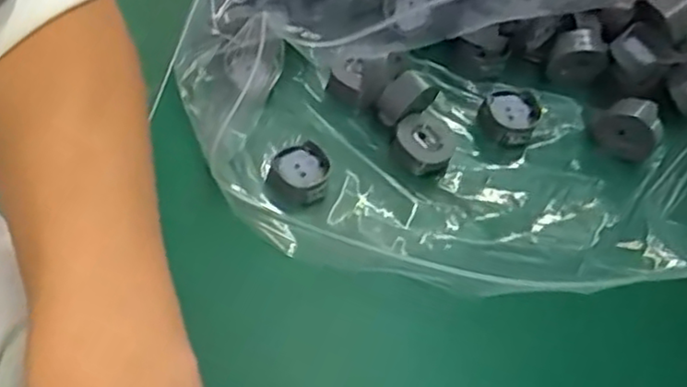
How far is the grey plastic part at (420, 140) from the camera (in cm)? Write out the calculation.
Edges: (424, 111), (424, 178)
Actual size ≈ 3.1 cm
Size in pixels = 178 - 111 = 67 px
Focal length ≈ 680 px
Distance = focal length · actual size / size in pixels = 680 · 3.1 / 67 = 31.5 cm
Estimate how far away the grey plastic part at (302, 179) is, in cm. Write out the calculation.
Edges: (305, 141), (305, 208)
Actual size ≈ 3.0 cm
Size in pixels = 208 - 141 = 67 px
Distance = focal length · actual size / size in pixels = 680 · 3.0 / 67 = 30.4 cm
